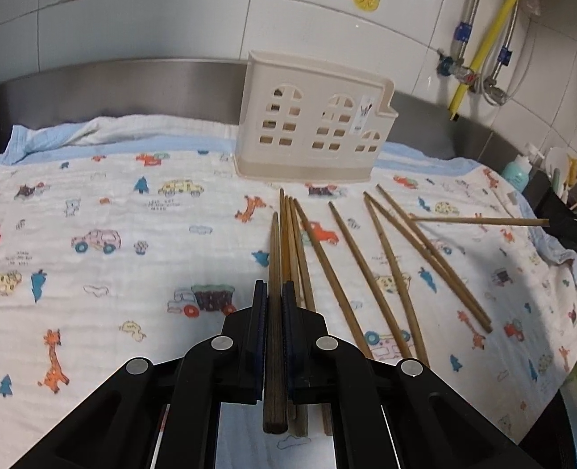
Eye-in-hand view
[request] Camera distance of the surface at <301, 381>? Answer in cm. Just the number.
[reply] 6.5
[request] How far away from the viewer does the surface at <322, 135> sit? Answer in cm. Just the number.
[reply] 30.0
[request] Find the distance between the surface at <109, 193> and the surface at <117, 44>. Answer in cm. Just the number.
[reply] 22.9
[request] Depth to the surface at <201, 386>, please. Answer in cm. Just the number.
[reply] 5.6
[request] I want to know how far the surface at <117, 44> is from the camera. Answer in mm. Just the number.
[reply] 261
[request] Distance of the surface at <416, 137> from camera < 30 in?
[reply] yes
